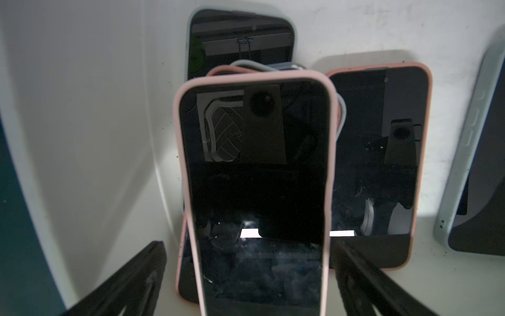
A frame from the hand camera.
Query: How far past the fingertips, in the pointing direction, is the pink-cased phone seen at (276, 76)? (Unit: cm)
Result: 2.4 centimeters.
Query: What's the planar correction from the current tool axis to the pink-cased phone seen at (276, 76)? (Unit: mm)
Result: 12 millimeters to the right; 81 millimeters up.
